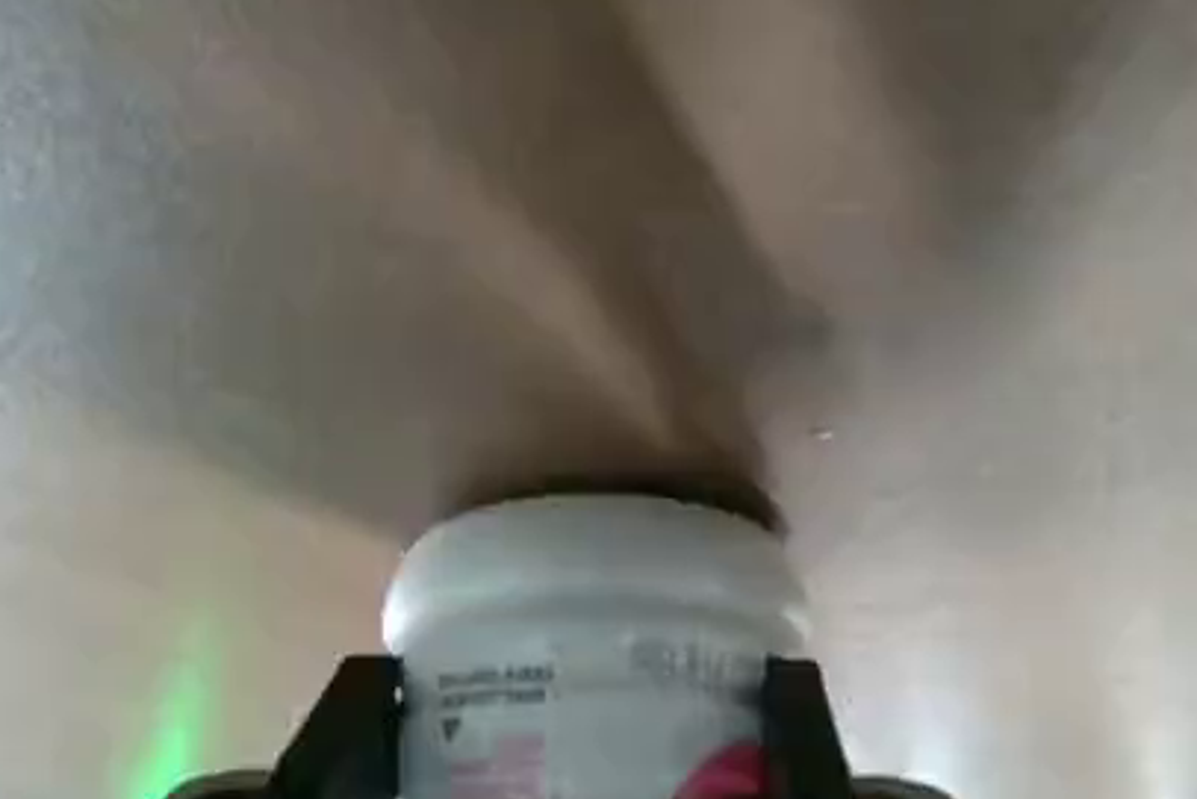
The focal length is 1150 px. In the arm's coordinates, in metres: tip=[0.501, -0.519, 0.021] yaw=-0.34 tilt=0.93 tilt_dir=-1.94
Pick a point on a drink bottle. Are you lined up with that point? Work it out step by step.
Drink bottle: at (585, 794)
Spot straight below the gripper: (596, 513)
Error right in the image ≈ 0.003 m
Error up in the image ≈ 0.024 m (measured in the arm's xy plane; from this camera angle, the point appears below the landing spot)
Image right, in the arm's axes = (cos(yaw), sin(yaw)) = (cos(-0.34), sin(-0.34)) = (0.943, -0.333)
Image up, in the arm's axes = (-sin(yaw), cos(yaw)) = (0.333, 0.943)
Move = error right * image right + error up * image up = 0.003 * (0.943, -0.333) + 0.024 * (0.333, 0.943) = (0.011, 0.022) m
New position = tip + move = (0.501, -0.519) + (0.011, 0.022) = (0.512, -0.497) m
Distance to move = sqrt(0.011^2 + 0.022^2) = 0.025 m
Lined up (within 0.02 m)? 0.025 >= 0.02, so no
